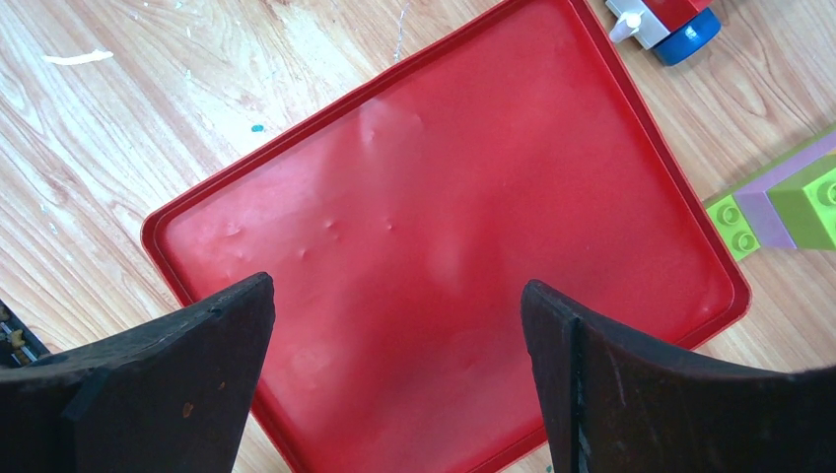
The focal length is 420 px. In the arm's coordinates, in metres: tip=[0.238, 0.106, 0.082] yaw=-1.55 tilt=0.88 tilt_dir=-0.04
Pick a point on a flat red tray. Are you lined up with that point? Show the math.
Flat red tray: at (444, 247)
Spot straight below the gripper: (394, 269)
Gap right in the image ≈ 0.025 m
Gap up in the image ≈ 0.010 m
Image right, in the arm's axes = (cos(yaw), sin(yaw)) = (cos(-1.55), sin(-1.55)) = (0.021, -1.000)
Image up, in the arm's axes = (-sin(yaw), cos(yaw)) = (1.000, 0.021)
Move = gap right × image right + gap up × image up = 0.025 × (0.021, -1.000) + 0.010 × (1.000, 0.021) = (0.011, -0.025) m
New position = tip + move = (0.238, 0.106) + (0.011, -0.025) = (0.249, 0.081) m
Distance to move = √(0.011² + (-0.025)²) = 0.027 m
Lined up (within 0.02 m)? 0.027 ≥ 0.02, so no
